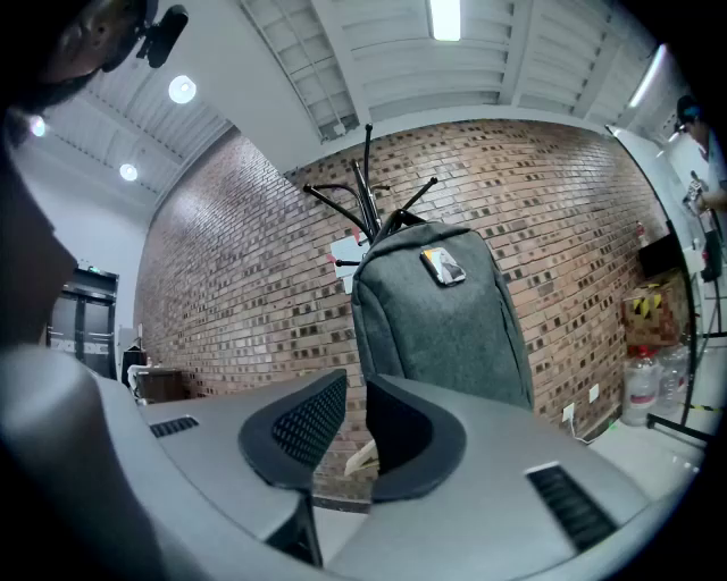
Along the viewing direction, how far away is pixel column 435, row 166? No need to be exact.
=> 90 cm.
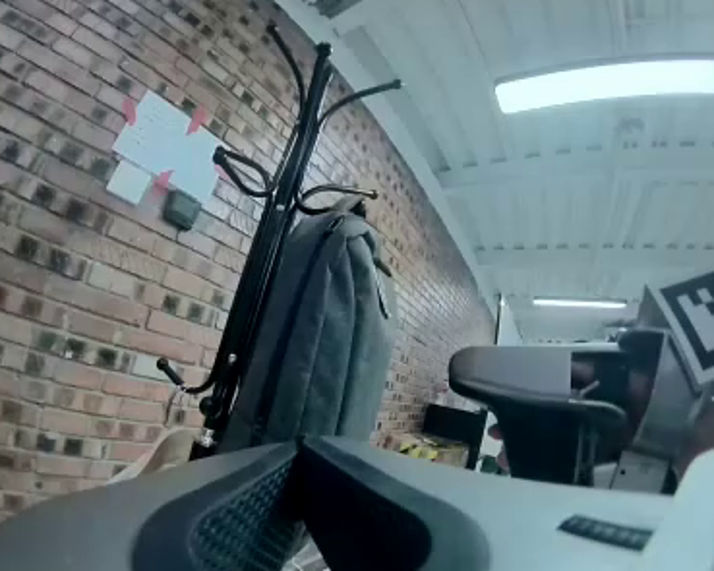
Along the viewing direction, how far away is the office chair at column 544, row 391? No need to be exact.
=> 14 cm.
